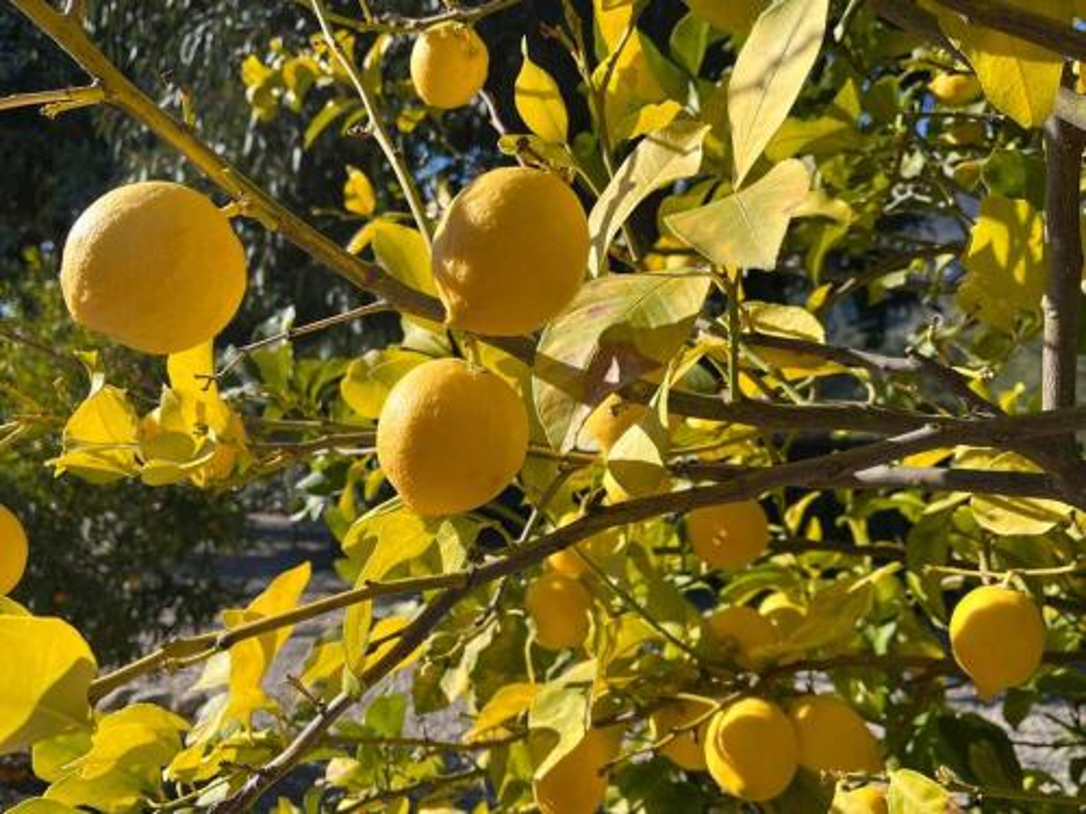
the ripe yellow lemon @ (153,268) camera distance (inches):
33.6
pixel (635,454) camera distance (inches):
36.4
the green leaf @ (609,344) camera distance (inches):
34.7
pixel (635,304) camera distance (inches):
34.6
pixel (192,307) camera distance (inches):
34.3
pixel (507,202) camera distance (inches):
34.0
